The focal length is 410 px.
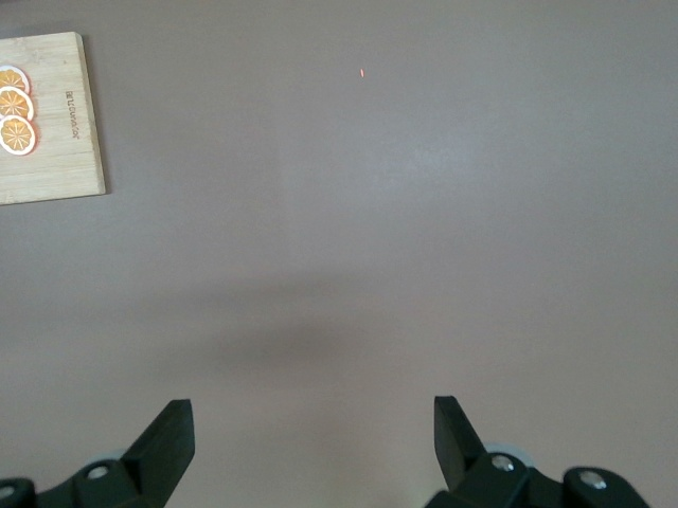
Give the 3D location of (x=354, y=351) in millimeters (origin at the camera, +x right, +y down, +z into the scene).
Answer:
(20, 153, 653)

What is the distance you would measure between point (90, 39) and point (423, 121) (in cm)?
51.4

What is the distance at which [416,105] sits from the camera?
60.6 centimetres

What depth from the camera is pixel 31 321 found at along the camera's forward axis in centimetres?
66.6

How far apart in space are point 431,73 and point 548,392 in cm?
52.7

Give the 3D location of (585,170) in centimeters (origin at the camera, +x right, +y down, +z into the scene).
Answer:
(36.4, -12.7, 60.8)

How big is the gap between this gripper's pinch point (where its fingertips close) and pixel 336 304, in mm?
481

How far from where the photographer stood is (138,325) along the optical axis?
660 mm

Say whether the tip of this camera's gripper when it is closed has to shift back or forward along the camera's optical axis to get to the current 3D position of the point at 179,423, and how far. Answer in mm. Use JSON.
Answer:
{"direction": "back", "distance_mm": 25}

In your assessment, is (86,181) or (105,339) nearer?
(86,181)

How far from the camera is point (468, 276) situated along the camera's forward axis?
0.632 meters

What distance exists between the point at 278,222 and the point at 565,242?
44.0cm

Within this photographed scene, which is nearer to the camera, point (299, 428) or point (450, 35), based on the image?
point (450, 35)

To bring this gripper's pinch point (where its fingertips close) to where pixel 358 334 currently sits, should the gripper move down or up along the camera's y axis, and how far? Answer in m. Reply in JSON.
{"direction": "down", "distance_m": 0.066}

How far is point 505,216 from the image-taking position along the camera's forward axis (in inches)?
24.40

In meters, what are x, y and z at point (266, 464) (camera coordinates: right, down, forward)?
(-0.126, 0.348, 0.680)

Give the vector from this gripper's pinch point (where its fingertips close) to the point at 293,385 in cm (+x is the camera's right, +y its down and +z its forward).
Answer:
(-6.6, 15.1, 49.9)

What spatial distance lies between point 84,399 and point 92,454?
0.099 m

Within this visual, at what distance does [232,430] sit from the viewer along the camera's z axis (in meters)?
0.675

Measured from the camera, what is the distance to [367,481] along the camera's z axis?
678mm

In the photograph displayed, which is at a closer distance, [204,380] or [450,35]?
[450,35]

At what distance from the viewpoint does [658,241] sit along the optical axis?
61.5cm

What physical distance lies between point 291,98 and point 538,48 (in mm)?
368

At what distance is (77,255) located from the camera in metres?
0.650

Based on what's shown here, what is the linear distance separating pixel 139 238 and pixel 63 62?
279mm
